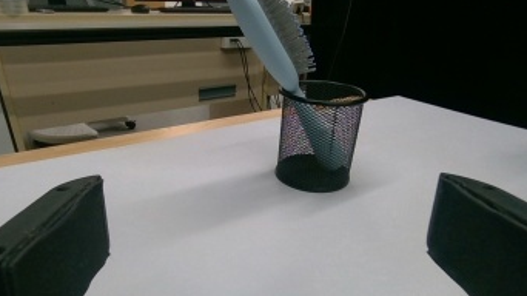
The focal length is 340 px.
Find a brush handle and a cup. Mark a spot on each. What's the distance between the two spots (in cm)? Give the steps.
Brush handle: pixel (255, 23), depth: about 27.8 cm
Cup: pixel (321, 116), depth: about 31.2 cm
Gap across the image: about 9.6 cm
Depth gap = 31.2 - 27.8 = 3.4 cm
Distance = sqrt(gap across the image^2 + depth gap^2) = sqrt(9.6^2 + 3.4^2) = 10.2 cm
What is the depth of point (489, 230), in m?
0.072
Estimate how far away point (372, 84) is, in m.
1.644
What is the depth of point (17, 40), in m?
0.925
